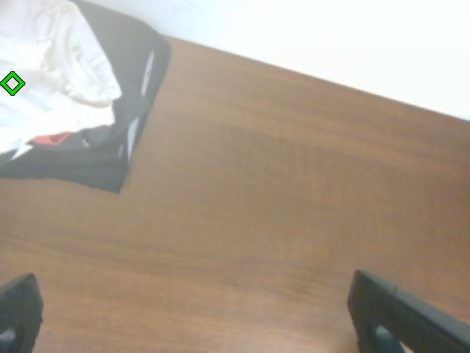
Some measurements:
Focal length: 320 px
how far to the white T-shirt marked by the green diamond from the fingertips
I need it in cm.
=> About 40.6 centimetres from the white T-shirt marked by the green diamond.
